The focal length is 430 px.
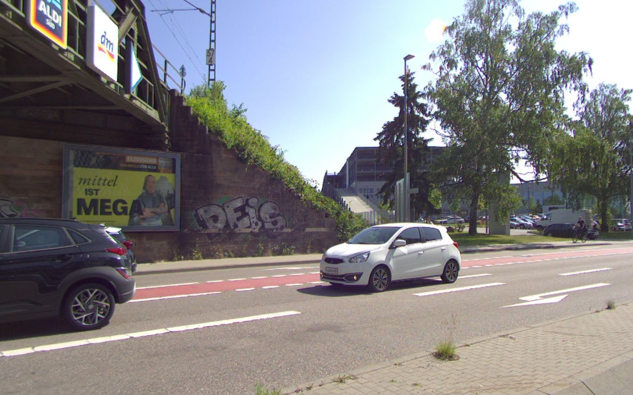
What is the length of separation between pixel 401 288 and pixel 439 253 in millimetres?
1821

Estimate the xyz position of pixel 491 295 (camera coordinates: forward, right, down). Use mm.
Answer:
(8142, 3276, 1786)

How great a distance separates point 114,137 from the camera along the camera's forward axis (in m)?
16.5

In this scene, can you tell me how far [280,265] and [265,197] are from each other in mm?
4705

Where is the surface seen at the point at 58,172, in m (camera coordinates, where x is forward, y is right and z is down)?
(13.82, -8.60, -0.81)

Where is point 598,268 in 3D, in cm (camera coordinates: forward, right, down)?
(1296, 830, 202)

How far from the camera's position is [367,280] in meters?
9.20

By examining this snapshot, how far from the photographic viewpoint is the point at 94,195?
14.2 meters

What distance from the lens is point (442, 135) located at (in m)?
40.7

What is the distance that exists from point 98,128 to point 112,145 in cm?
225

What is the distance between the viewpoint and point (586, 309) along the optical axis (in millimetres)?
6003

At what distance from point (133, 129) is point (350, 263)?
1151 cm

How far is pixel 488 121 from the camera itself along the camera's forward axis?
32391 mm

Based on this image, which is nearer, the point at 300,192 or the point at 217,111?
the point at 217,111

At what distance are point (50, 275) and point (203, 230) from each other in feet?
36.4

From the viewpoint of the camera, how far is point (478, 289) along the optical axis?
29.6 ft

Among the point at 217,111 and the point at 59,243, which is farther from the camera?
the point at 217,111

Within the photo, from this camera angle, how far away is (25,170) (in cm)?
1327

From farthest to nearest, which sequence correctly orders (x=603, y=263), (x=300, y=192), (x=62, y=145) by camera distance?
(x=300, y=192), (x=603, y=263), (x=62, y=145)

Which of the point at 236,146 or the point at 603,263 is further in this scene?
the point at 236,146

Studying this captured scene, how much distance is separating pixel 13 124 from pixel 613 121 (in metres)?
51.6

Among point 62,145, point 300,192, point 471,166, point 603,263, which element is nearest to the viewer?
point 62,145

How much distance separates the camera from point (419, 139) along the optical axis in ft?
128
